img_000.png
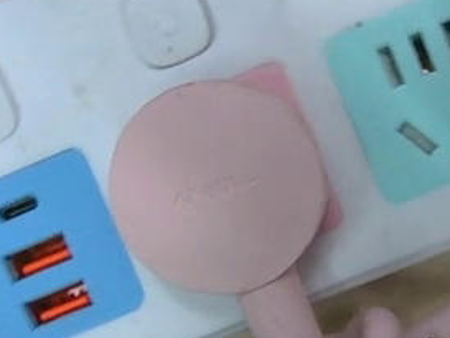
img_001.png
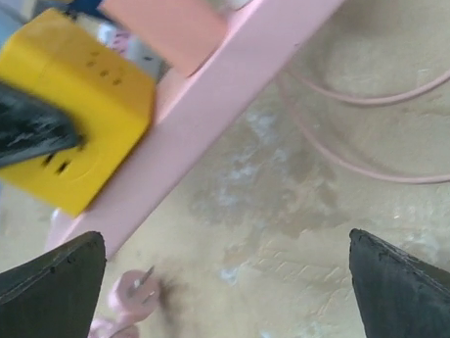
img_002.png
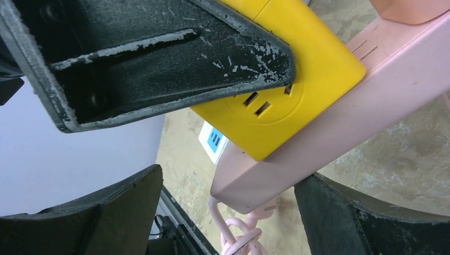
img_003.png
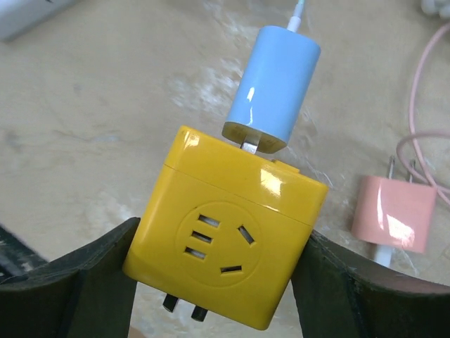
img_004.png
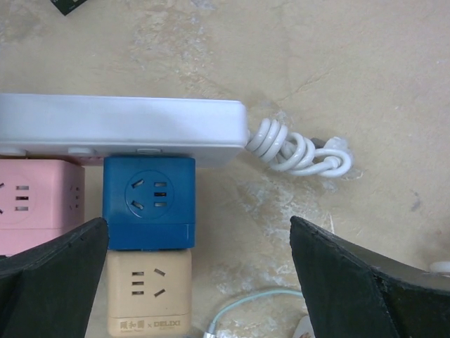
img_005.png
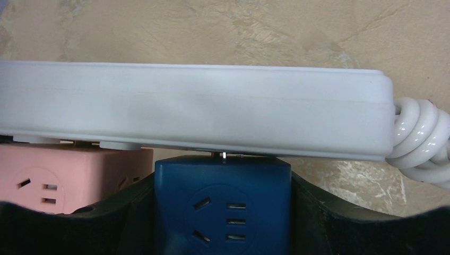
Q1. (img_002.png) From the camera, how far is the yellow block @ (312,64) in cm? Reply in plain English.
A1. The distance between the lens and the yellow block @ (312,64) is 8.0 cm.

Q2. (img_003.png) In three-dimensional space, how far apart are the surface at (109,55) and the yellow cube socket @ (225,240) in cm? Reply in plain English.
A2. The Euclidean distance from the surface at (109,55) to the yellow cube socket @ (225,240) measures 21.6 cm.

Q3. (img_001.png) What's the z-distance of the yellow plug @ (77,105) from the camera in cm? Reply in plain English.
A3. The distance from the camera to the yellow plug @ (77,105) is 16.1 cm.

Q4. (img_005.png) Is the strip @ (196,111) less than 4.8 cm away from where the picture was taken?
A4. Nope

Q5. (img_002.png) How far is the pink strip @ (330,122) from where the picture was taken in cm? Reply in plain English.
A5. The depth at the pink strip @ (330,122) is 9.6 cm.

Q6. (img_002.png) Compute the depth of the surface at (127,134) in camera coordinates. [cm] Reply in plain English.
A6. Along the camera's viewing axis, the surface at (127,134) is 64.9 cm out.

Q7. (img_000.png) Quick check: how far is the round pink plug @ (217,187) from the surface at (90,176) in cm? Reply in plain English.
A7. Measured point to point, the round pink plug @ (217,187) and the surface at (90,176) are 3.4 cm apart.

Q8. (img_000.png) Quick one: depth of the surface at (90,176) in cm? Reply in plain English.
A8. The distance from the camera to the surface at (90,176) is 14.5 cm.

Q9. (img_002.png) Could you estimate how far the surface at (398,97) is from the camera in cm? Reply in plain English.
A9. Looking through the camera, the surface at (398,97) is about 8.6 cm away.

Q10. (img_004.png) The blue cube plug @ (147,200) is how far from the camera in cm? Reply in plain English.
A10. Relative to the camera, the blue cube plug @ (147,200) sits at a depth of 18.8 cm.

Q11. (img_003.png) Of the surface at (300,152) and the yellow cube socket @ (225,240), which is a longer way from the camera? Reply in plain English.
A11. Checking the surface at (300,152) against the yellow cube socket @ (225,240), the farther from the camera turns out to be the surface at (300,152).

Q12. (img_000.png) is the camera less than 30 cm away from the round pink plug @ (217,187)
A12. Yep

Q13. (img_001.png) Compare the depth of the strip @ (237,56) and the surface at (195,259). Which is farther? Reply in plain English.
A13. Between the strip @ (237,56) and the surface at (195,259), the greater distance from the camera belongs to the surface at (195,259).

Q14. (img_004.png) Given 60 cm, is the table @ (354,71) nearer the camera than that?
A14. Yep

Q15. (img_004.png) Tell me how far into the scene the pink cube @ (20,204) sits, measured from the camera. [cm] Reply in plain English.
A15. The picture puts the pink cube @ (20,204) at a depth of 17.5 cm.

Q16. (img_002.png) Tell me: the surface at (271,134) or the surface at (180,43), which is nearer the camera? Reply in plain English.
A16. Comparing the surface at (271,134) and the surface at (180,43), the smaller distance from the camera belongs to the surface at (180,43).

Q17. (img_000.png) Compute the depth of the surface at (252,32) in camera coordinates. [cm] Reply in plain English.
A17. The picture puts the surface at (252,32) at a depth of 13.8 cm.

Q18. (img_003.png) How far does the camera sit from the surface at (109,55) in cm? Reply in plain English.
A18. From where the picture was taken, the surface at (109,55) is about 25.6 cm away.

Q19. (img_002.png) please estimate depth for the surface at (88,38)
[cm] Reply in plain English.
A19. From the look of it, the surface at (88,38) is 7.8 cm from the camera.

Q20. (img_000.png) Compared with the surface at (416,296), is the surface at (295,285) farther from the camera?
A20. Nope

